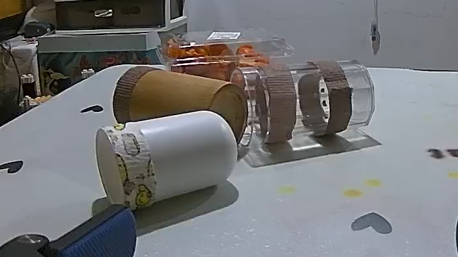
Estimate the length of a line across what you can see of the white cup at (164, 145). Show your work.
True size ≈ 5.9 cm
Edge pixels: (159, 118), (175, 196)
Apparent size = √((175 − 159)² + (196 − 118)²) = 80 px
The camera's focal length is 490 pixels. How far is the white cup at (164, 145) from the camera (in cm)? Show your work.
Distance = focal length × true size ÷ apparent size = 490 × 5.9 ÷ 80 = 36.1 cm
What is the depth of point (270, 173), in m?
0.414
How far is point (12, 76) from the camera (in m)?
1.084
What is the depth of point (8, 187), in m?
0.368
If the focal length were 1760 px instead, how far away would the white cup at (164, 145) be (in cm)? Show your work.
Distance = focal length × true size ÷ apparent size = 1760 × 5.9 ÷ 80 = 129.8 cm
